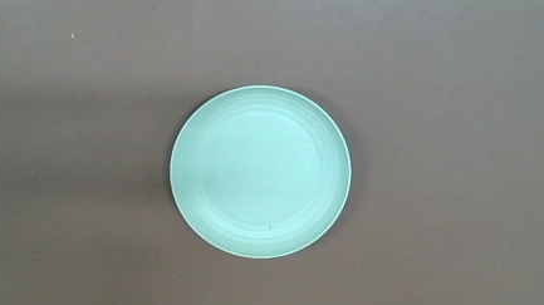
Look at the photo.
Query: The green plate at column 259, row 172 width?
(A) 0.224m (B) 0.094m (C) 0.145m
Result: A
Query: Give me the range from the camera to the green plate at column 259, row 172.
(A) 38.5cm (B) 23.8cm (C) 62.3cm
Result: C
